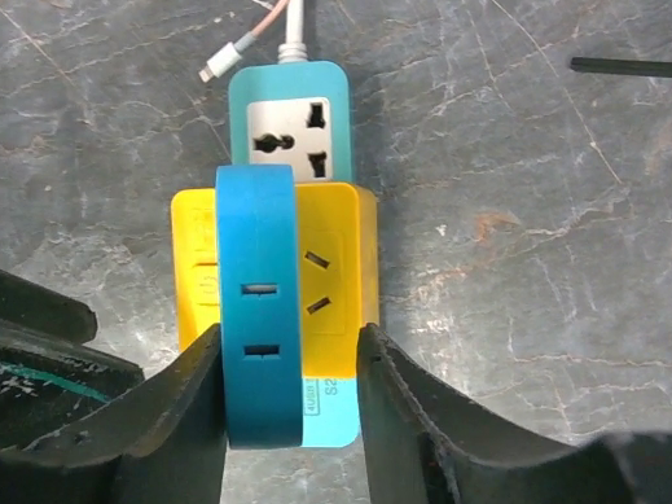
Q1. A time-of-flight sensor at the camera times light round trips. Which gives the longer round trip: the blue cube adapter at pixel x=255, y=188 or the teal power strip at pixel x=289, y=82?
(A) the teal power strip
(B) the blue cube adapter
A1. A

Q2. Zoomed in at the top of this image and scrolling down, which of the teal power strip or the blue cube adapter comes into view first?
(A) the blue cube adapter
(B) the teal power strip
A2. B

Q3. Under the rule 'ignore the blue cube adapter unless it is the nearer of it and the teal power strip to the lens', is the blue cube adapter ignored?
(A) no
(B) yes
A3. A

